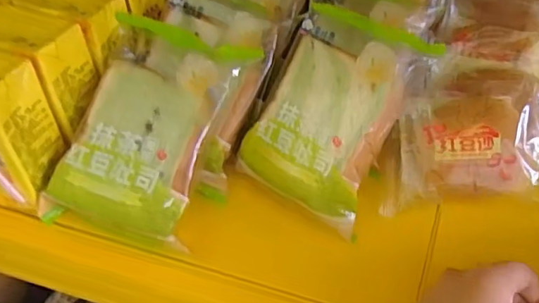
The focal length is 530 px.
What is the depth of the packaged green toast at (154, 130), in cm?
37.2
